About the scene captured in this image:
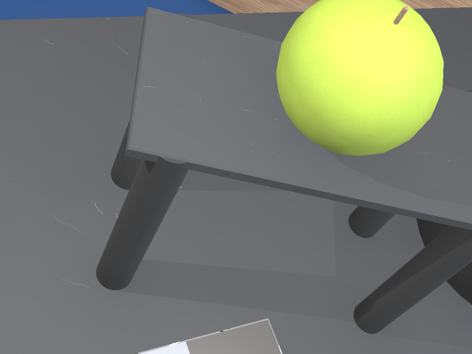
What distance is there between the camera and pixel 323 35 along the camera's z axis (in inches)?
14.12

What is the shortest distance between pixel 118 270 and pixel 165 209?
0.077 meters

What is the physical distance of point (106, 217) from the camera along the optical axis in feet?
1.720

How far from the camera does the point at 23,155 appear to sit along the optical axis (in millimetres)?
529

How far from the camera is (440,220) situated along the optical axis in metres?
0.416

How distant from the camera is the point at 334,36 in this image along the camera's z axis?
356mm

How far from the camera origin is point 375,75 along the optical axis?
1.150 feet

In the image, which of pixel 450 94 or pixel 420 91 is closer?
pixel 420 91

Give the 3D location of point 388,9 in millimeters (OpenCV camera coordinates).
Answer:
(72, -80, 365)

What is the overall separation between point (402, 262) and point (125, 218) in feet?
0.816

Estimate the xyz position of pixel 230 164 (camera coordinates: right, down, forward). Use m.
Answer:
(-0.003, -0.006, 0.384)

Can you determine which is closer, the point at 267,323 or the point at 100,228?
the point at 267,323

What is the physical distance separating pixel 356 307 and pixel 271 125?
0.650 feet

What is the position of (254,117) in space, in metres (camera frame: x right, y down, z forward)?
(0.010, -0.031, 0.405)

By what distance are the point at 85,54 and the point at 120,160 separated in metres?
0.116

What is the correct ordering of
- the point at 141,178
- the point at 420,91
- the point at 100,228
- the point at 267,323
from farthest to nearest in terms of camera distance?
the point at 100,228 > the point at 141,178 > the point at 420,91 > the point at 267,323

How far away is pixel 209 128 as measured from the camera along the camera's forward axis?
39.1 cm

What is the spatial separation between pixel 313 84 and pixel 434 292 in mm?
282

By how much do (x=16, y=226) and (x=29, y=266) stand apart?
1.15 inches

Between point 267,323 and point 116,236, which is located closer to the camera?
point 267,323

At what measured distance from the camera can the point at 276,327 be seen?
52.2 cm

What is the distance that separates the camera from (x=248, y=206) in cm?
56.7

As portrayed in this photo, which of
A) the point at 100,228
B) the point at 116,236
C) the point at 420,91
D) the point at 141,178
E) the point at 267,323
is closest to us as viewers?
the point at 267,323
